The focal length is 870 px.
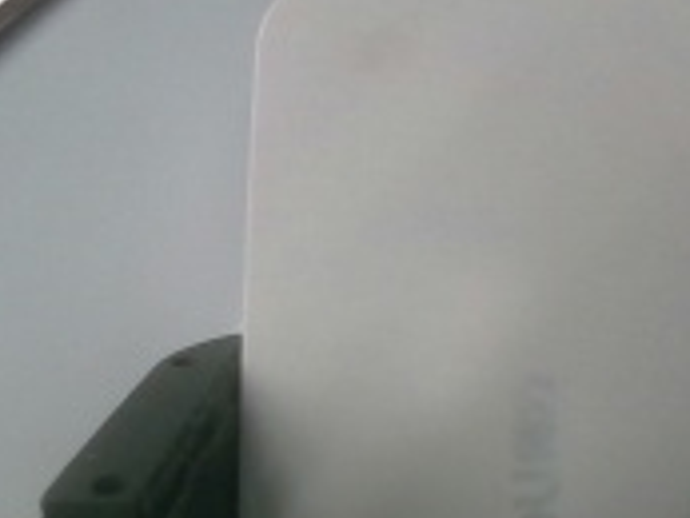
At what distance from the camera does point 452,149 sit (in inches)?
3.90

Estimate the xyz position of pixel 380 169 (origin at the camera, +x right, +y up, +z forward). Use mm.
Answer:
(4, 10, 99)

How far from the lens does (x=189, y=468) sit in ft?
0.253

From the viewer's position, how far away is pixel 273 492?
8.7 centimetres

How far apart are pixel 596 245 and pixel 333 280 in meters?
0.029

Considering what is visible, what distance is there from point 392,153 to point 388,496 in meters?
0.038

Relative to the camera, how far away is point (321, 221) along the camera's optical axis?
9.7 cm

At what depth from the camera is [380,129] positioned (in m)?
0.101

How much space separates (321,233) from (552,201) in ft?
0.085

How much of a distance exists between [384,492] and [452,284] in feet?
0.076

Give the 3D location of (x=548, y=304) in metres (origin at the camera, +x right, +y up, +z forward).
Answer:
(0.022, -0.005, 0.092)

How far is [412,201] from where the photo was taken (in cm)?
9.7

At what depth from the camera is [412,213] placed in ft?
0.316

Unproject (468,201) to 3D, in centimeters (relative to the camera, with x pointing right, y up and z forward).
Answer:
(1.4, 0.6, 9.7)

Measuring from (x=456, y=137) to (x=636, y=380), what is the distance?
0.111 ft

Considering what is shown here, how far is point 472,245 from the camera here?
0.095 metres

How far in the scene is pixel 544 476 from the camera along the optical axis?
86 millimetres

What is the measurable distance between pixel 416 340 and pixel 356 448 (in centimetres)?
1.3
